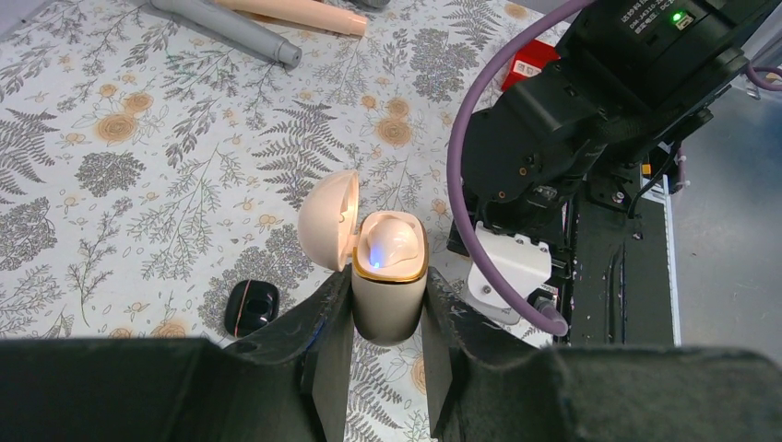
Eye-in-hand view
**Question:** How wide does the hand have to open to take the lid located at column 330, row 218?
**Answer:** 0.017 metres

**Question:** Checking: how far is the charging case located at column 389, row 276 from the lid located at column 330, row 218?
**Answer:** 0.023 metres

